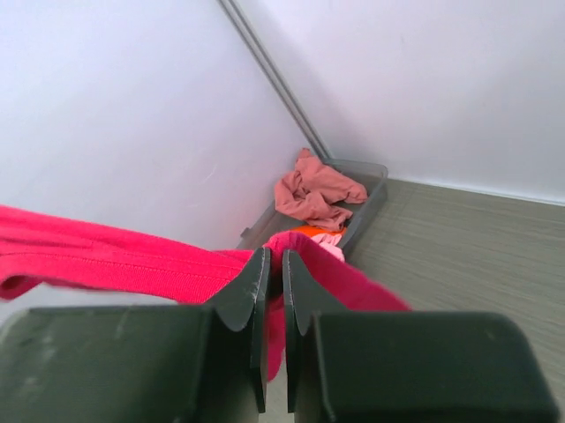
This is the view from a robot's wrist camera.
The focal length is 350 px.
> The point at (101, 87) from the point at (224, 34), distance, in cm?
31
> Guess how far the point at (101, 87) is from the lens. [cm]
69
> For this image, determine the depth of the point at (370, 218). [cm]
89
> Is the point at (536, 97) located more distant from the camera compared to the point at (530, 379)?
Yes.
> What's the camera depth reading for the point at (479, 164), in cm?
72
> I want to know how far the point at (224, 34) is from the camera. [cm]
82
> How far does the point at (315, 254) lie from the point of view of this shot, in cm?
15
